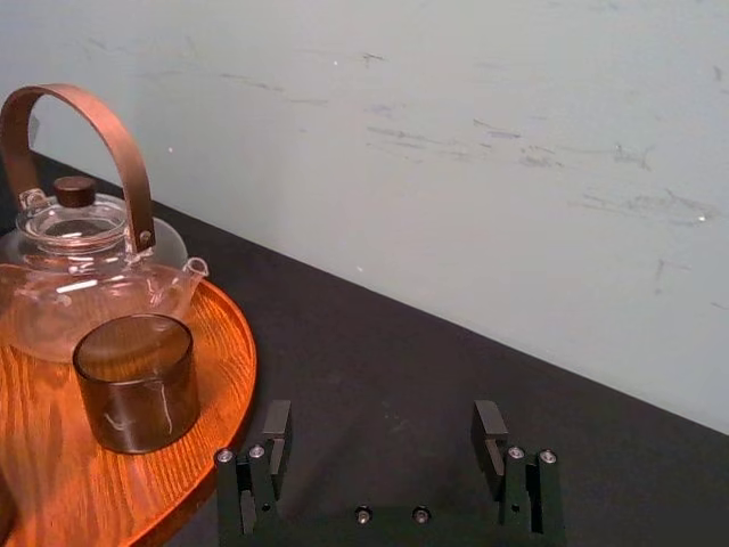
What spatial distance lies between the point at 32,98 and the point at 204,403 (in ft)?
0.763

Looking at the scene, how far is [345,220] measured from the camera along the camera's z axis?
46.7 centimetres

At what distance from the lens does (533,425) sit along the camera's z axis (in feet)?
1.109

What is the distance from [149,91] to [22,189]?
0.250 m

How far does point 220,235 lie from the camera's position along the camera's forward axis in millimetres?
556

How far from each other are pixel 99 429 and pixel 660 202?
1.326ft

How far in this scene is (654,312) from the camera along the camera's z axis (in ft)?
1.166

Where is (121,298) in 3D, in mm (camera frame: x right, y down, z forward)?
(-172, 12, 312)

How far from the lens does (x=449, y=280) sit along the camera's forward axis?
43.6cm

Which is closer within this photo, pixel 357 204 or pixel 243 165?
pixel 357 204

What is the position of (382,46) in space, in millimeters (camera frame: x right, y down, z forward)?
(13, -199, 379)

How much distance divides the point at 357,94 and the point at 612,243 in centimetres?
25.2

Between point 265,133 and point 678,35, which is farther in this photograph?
point 265,133

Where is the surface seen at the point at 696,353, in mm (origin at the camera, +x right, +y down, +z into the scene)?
(261, 58, 352)

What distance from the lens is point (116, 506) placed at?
0.243m

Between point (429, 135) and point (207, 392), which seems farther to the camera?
point (429, 135)

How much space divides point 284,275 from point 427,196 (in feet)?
0.586

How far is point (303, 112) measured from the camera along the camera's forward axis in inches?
17.38

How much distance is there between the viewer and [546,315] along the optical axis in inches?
15.79

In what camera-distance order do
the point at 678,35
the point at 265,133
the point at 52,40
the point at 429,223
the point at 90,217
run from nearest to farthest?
the point at 678,35 < the point at 90,217 < the point at 429,223 < the point at 265,133 < the point at 52,40

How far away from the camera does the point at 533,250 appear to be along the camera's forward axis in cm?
38.4

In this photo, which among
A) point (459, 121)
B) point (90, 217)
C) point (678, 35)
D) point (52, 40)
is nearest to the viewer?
point (678, 35)

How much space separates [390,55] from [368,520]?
1.192 ft
